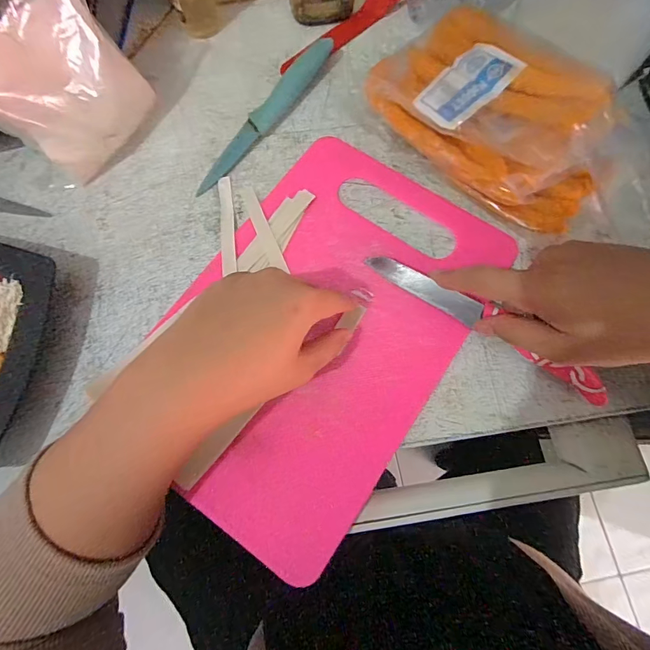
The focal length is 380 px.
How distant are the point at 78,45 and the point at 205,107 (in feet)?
0.325

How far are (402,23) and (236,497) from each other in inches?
17.16

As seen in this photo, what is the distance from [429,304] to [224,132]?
0.228 metres

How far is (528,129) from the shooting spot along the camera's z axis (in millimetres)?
277

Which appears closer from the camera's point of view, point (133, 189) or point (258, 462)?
point (258, 462)

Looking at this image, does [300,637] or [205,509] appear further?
[300,637]

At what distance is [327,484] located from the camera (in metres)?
0.255

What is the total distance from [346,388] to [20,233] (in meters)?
0.289

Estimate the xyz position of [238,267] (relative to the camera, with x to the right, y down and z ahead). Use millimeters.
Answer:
(-66, -44, 293)

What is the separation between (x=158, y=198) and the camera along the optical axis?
1.037 feet

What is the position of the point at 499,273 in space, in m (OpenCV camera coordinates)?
(0.104, -0.030, 0.227)

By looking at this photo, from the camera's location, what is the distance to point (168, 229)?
0.309m

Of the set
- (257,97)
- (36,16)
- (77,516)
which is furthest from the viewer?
(257,97)

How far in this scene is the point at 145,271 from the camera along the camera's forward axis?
30.0cm

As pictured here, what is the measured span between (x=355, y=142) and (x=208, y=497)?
30.0 cm

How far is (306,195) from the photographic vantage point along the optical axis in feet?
1.019

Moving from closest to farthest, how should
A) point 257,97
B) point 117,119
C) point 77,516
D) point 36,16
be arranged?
point 77,516 < point 36,16 < point 117,119 < point 257,97

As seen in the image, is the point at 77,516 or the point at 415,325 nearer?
the point at 77,516

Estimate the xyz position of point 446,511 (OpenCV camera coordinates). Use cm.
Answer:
(8.7, 13.4, 27.4)

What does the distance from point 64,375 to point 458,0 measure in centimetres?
44.4

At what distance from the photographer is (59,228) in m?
0.311

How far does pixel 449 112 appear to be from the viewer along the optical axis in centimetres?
28.0

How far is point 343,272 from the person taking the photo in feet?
0.971
